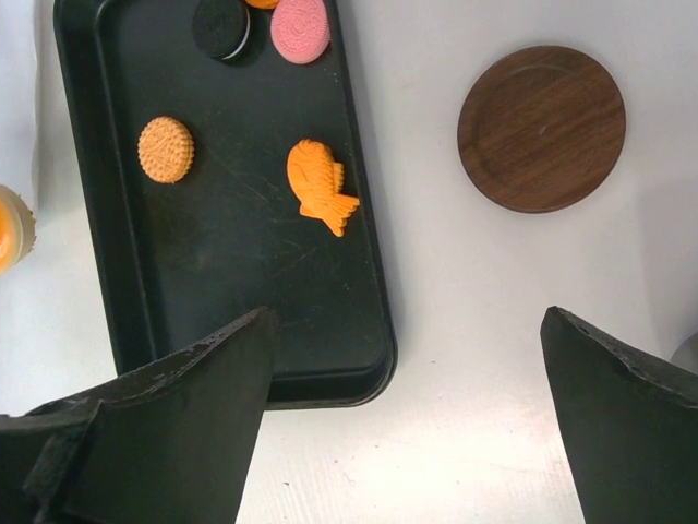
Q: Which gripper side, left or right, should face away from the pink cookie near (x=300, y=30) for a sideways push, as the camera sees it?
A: right
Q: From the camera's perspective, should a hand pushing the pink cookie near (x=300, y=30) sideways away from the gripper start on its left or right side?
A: right
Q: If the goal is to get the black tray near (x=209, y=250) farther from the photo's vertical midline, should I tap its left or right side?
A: right
